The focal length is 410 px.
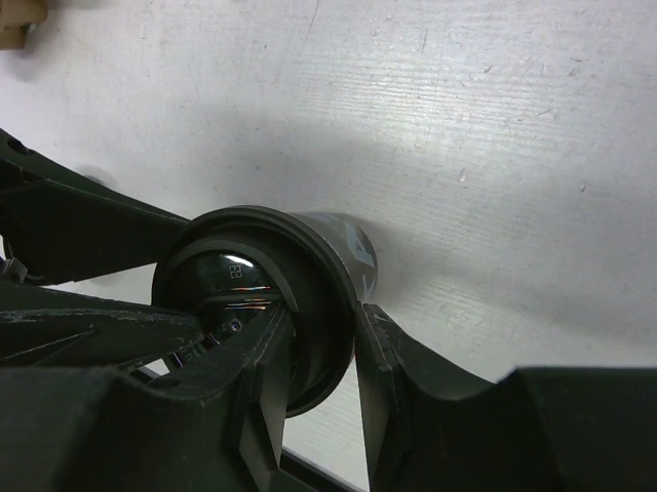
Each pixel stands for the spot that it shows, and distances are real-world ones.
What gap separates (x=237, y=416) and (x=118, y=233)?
0.141m

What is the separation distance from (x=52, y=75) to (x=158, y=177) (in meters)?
0.150

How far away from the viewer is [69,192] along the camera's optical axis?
6.33 inches

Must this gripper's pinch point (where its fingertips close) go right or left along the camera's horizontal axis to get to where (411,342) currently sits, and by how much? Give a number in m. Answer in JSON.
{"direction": "right", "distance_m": 0.024}

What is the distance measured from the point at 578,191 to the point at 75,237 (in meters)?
0.227

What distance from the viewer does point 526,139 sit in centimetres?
19.2

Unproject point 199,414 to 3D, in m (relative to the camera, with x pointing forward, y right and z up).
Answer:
(0.045, -0.014, -0.019)

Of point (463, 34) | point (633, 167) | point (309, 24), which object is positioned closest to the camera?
point (633, 167)

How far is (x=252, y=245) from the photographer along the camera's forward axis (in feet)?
0.467

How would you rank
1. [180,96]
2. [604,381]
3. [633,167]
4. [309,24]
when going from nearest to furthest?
[604,381], [633,167], [309,24], [180,96]

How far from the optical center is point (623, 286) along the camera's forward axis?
18.3 cm

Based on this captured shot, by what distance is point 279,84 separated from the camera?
248mm

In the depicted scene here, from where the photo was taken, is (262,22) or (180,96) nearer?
(262,22)

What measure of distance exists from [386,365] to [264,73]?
219mm

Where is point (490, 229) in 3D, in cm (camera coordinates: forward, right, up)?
(20.6, 8.4, 0.8)

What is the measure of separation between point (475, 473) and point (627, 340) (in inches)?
7.37

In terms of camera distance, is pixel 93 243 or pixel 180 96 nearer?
pixel 93 243

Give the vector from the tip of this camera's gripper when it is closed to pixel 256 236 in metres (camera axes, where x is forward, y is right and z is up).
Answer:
(0.000, -0.023, 0.022)

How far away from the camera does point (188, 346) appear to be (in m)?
0.159

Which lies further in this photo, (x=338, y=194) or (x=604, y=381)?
(x=338, y=194)

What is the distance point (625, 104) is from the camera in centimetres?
17.2

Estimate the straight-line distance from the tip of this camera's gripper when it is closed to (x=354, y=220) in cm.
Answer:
9.7

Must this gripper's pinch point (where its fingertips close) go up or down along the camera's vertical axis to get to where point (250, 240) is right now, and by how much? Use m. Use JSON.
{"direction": "up", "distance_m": 0.020}

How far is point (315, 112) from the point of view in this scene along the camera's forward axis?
0.787 ft

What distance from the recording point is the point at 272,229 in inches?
6.05

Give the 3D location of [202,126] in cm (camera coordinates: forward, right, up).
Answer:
(28.1, -8.6, 8.2)

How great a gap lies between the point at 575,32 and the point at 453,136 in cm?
6.7
